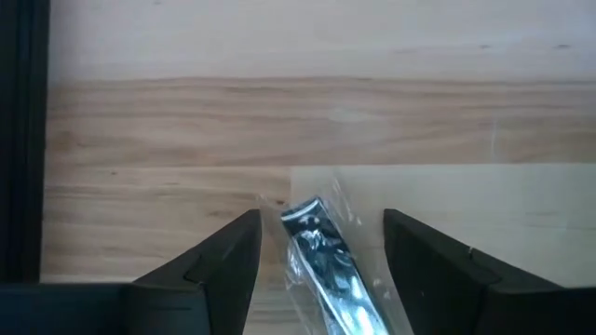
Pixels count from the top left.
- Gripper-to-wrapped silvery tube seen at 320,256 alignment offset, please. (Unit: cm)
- 0.2 cm to the left, then 1.4 cm down
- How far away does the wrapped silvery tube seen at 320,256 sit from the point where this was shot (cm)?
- about 11.3 cm
